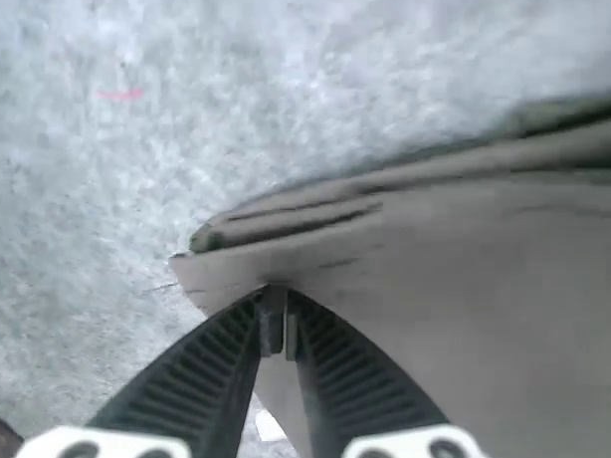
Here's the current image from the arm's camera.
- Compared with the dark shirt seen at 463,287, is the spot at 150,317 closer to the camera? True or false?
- False
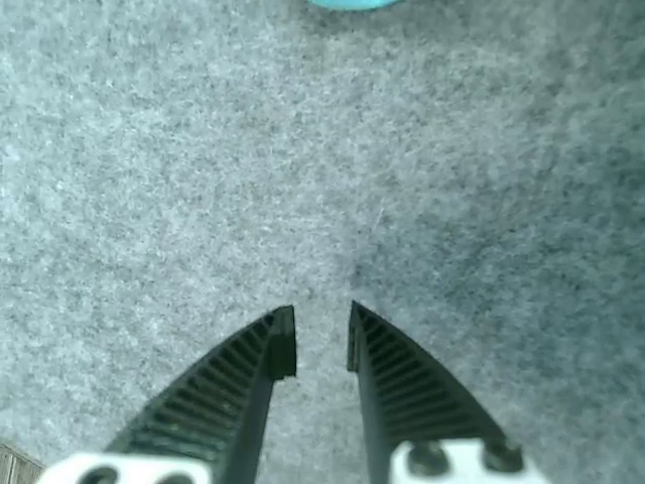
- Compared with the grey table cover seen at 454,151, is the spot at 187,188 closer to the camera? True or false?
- False
